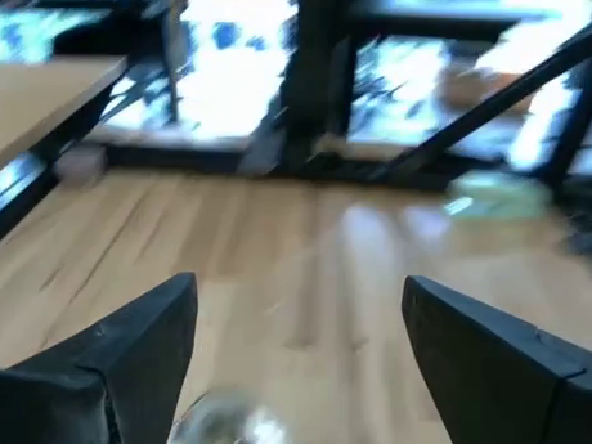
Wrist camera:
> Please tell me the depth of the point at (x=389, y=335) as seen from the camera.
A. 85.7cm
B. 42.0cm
B
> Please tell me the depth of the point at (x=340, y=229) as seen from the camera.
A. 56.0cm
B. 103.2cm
A
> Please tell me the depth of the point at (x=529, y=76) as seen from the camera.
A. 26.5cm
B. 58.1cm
B
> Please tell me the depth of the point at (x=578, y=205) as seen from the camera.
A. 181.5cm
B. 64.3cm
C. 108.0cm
B
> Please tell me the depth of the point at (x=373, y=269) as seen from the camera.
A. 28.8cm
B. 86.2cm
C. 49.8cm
C
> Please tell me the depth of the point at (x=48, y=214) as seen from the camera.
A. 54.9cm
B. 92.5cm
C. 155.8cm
A
